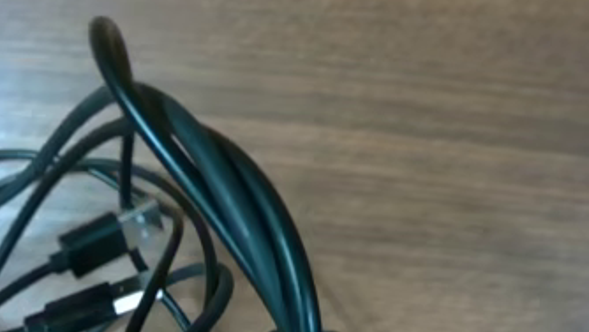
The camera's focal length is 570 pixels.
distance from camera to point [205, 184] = 81mm
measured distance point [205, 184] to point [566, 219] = 163mm
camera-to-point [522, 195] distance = 203mm
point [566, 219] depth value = 201mm
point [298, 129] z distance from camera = 212mm
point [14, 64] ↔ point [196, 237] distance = 100mm
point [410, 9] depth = 219mm
